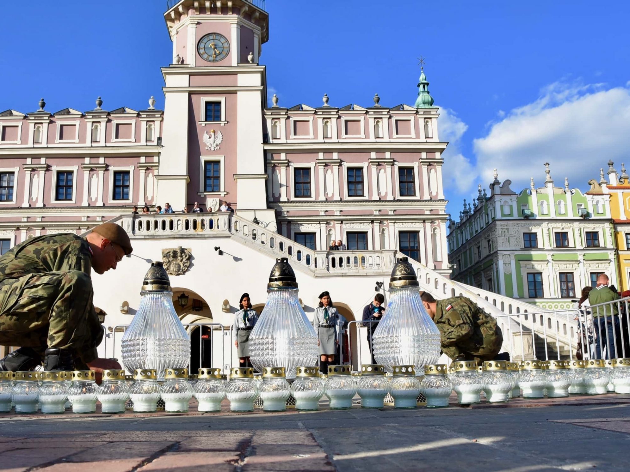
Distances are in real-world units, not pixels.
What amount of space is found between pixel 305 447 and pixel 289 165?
27.1 meters

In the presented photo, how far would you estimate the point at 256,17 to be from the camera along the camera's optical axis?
31.0 metres

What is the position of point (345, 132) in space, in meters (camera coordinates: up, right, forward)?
(4.93, 1.44, 29.76)

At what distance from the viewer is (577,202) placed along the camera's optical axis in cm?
3923

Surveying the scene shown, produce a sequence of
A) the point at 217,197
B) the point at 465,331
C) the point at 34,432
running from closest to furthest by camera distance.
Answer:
the point at 34,432
the point at 465,331
the point at 217,197

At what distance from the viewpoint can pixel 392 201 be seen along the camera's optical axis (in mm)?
28776

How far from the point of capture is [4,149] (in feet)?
92.4

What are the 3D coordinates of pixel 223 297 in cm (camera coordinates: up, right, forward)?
(-185, -276, 1865)

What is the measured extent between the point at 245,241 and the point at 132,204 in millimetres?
11327

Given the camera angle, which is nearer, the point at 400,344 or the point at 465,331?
the point at 400,344

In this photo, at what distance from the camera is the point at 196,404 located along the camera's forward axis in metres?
6.16

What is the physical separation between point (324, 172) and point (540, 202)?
652 inches

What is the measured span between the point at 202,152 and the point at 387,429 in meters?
26.2

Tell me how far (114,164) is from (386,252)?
15583mm

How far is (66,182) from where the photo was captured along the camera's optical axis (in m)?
28.5

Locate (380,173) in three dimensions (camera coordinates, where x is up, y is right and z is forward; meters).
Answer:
(2.90, 3.03, 29.28)

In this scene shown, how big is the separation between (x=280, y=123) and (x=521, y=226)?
17.2m

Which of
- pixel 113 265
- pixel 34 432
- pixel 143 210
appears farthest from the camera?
pixel 143 210

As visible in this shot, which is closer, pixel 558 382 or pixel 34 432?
pixel 34 432

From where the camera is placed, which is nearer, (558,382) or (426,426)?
(426,426)

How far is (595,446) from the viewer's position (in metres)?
2.10

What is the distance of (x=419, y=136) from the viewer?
97.5 ft

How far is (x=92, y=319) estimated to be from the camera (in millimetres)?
4601
